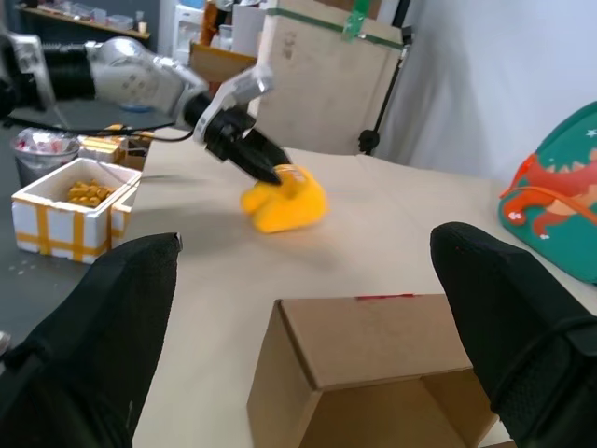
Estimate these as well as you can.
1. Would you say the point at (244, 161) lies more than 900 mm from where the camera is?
No
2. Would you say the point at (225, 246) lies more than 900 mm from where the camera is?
No
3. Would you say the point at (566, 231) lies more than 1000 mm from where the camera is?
No
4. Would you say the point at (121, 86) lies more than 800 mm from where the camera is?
No
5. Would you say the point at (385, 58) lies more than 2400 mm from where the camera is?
No
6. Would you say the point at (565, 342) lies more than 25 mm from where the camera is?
Yes
